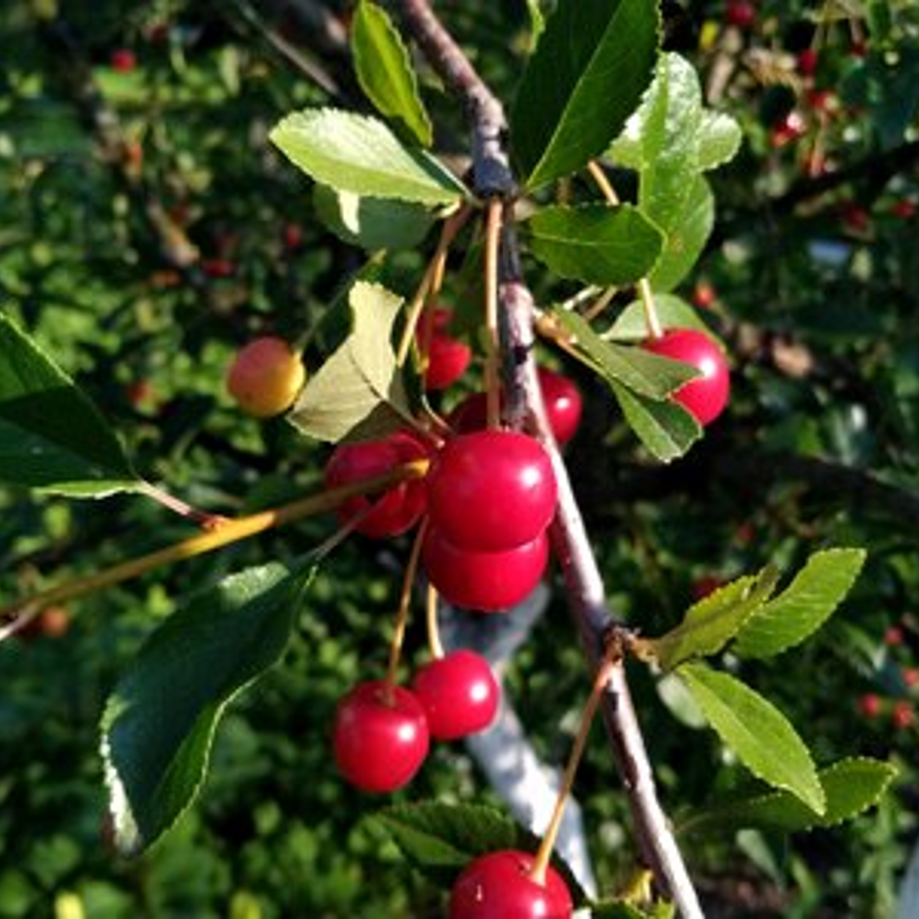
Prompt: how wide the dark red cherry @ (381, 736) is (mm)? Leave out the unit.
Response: 15

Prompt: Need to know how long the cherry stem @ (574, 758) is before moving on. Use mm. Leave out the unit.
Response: 32

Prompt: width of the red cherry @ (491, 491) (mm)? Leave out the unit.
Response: 15

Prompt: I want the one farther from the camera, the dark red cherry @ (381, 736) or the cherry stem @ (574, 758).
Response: dark red cherry

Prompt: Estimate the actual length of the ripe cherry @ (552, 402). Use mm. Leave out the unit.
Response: 20

